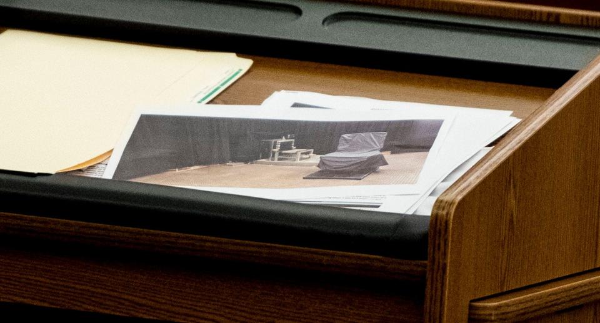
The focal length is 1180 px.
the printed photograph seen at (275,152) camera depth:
97.2 centimetres
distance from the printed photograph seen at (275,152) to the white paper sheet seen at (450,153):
14.4 centimetres
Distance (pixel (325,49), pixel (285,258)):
39.4 centimetres
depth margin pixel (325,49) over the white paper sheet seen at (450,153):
25.8 centimetres
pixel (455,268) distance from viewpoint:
79.6 centimetres
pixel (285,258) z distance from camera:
86.2 centimetres
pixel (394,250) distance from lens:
83.8 centimetres
